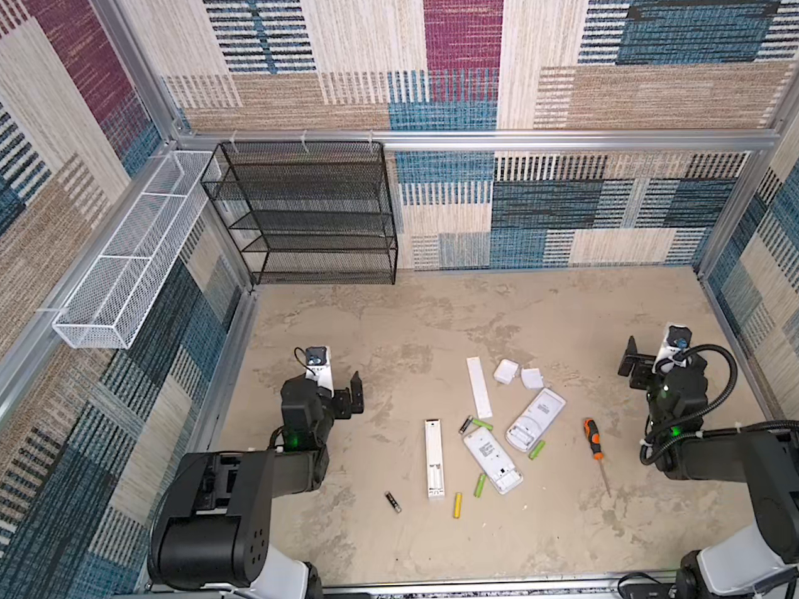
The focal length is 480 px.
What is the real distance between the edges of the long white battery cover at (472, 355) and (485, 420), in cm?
15.1
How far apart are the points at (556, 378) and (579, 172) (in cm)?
46.7
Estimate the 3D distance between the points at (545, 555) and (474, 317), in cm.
54.2
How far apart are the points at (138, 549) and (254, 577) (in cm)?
54.4
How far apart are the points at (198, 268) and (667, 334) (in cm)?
97.0
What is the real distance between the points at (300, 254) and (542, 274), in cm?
62.9
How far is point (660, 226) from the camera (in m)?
1.196
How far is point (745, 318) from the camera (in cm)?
112.7
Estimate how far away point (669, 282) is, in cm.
124.3
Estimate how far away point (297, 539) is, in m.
0.825
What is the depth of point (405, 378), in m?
1.039
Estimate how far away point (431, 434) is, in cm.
92.7
